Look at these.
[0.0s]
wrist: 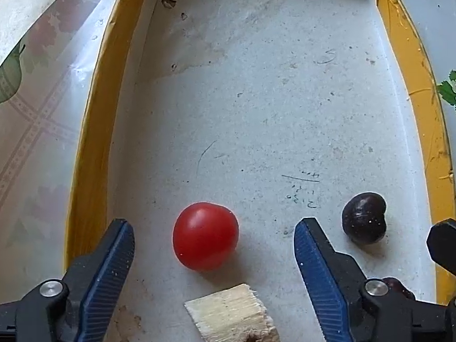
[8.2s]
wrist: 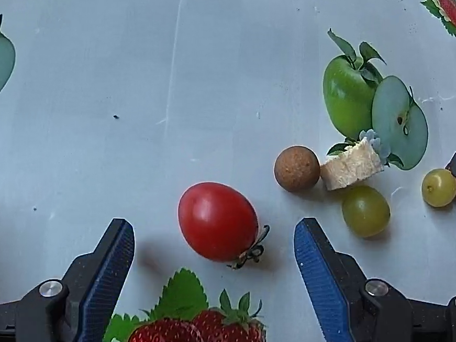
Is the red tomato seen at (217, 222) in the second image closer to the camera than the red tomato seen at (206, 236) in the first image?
yes
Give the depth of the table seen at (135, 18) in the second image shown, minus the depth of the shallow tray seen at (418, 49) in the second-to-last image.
-2.7 centimetres
